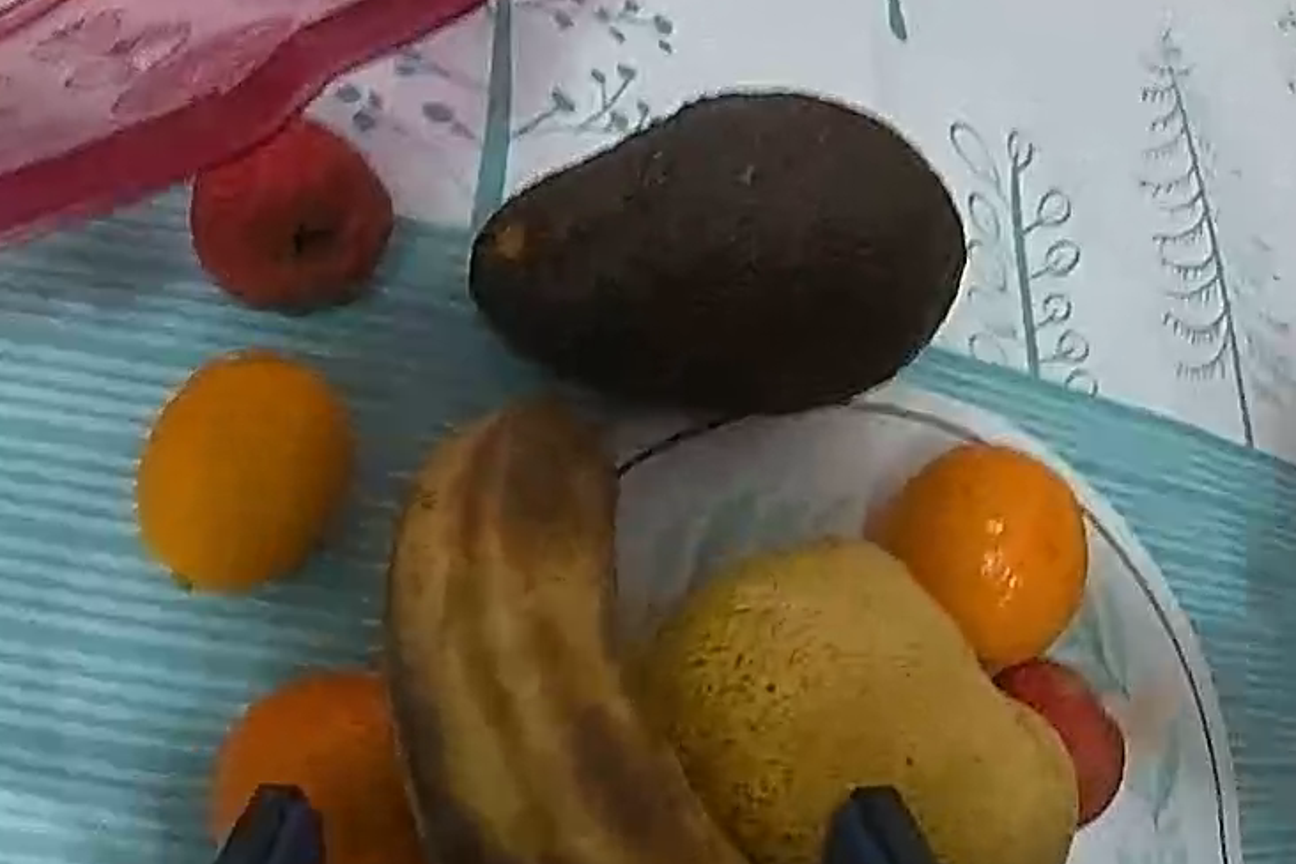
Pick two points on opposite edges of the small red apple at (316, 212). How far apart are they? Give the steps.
Real span ≈ 3.2 cm
Edges: (209, 277), (378, 176)
Span in pixels = √((378 − 209)² + (277 − 176)²) = 197 px
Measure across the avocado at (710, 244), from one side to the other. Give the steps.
Real span ≈ 5.4 cm
Edges: (648, 124), (797, 411)
Span in pixels = √((797 − 648)² + (411 − 124)²) = 323 px
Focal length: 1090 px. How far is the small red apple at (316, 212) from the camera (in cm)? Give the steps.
Depth = focal length × real span / span in pixels = 1090 × 3.2 / 197 = 17.7 cm
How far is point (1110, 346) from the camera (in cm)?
24.3
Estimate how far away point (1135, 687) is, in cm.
22.1
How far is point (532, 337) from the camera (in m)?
0.17
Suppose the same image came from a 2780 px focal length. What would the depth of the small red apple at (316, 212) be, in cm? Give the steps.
Depth = focal length × real span / span in pixels = 2780 × 3.2 / 197 = 45.2 cm
